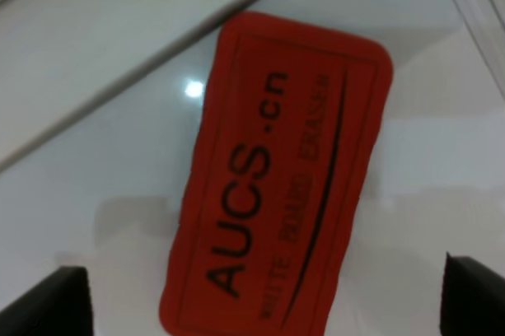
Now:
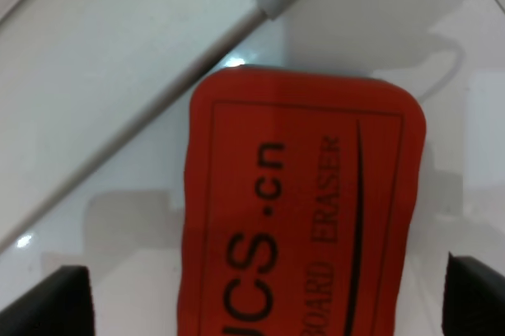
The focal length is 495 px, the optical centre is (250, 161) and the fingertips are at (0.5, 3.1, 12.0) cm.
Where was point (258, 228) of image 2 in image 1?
[257, 141]
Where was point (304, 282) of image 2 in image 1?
[287, 190]
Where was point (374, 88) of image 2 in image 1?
[358, 38]
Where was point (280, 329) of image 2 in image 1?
[263, 227]
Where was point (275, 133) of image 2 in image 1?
[282, 66]
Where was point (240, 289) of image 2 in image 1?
[236, 190]
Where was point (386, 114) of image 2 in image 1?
[364, 60]
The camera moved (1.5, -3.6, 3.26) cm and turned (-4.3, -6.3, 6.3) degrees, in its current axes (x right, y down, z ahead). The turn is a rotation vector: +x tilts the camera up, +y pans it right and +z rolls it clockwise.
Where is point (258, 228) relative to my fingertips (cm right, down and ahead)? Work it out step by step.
In image 1: (257, 141)
Lens distortion: small
With the camera's turn undone = (257, 141) rotated by (4.3, 6.3, -6.3) degrees = (308, 100)
Parallax in y = 100 − 228 = -128 px
Pixels from centre = 100 − 161 = -61 px
Depth = (focal length × move down − pixels from centre × move ahead) ÷ parallax = (495 × (-3.6) − (-61) × 3.26) ÷ (-128) = (-1782 − (-198.86)) ÷ (-128) = -1583.14 ÷ (-128) = 12.4 cm
Right of the camera = (x − centre x) × depth ÷ focal length = (258 − 250) × 12.4 ÷ 495 = 0.2 cm
Down from the camera = (y − centre y) × depth ÷ focal length = (228 − 161) × 12.4 ÷ 495 = 1.7 cm
From the fingertips = (right, down, depth) − fingertips = (0.2, 1.7, 12.4) − (0.5, 3.1, 12.0) = (-0.3, -1.4, 0.4) cm
Would closing now pinch that exact spot? maybe
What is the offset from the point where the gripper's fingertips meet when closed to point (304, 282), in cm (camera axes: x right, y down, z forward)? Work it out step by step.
In image 1: (287, 190)
Lens distortion: small
With the camera's turn undone = (287, 190) rotated by (4.3, 6.3, -6.3) degrees = (343, 146)
Parallax in y = 146 − 282 = -136 px
Pixels from centre = 146 − 161 = -15 px
Depth = (focal length × move down − pixels from centre × move ahead) ÷ parallax = (495 × (-3.6) − (-15) × 3.26) ÷ (-136) = (-1782 − (-48.9)) ÷ (-136) = -1733.1 ÷ (-136) = 12.7 cm
Right of the camera = (x − centre x) × depth ÷ focal length = (304 − 250) × 12.7 ÷ 495 = 1.4 cm
Down from the camera = (y − centre y) × depth ÷ focal length = (282 − 161) × 12.7 ÷ 495 = 3.1 cm
From the fingertips = (right, down, depth) − fingertips = (1.4, 3.1, 12.7) − (0.5, 3.1, 12.0) = (0.9, 0.0, 0.7) cm
Would closing now pinch that exact spot? maybe
